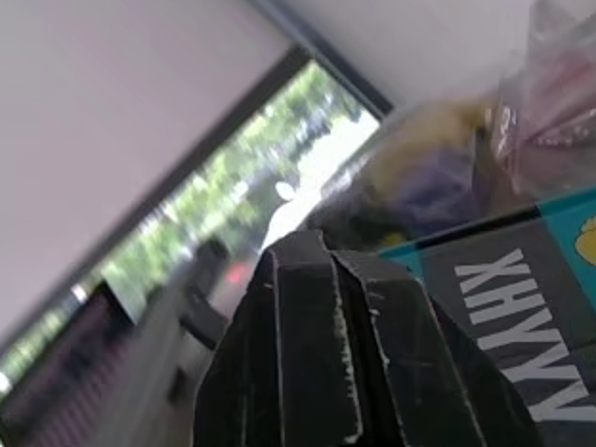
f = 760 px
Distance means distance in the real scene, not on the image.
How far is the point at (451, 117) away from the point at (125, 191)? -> 59.0 cm
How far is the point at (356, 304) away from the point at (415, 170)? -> 49.3 cm
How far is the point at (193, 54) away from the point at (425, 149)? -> 47.9 cm
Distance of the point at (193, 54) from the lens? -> 96.9 cm
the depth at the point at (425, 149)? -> 58.0 cm
